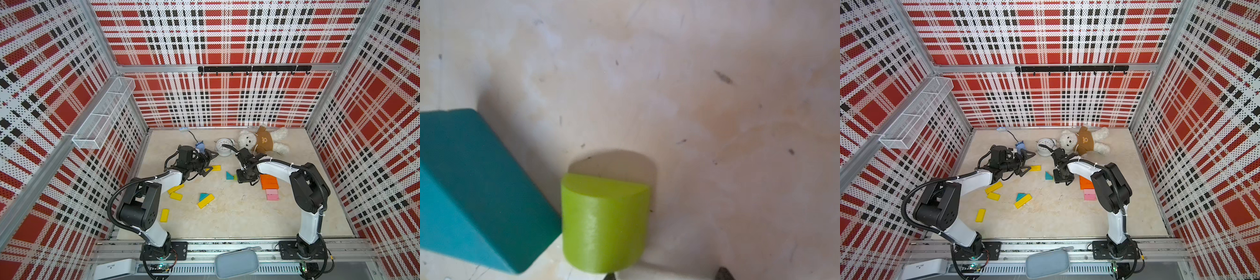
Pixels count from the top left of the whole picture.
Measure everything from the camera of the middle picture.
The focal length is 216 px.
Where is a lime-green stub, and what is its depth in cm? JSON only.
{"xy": [605, 223], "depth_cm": 7.7}
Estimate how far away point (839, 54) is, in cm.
7.0
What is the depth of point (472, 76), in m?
0.085
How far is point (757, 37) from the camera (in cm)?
7.2
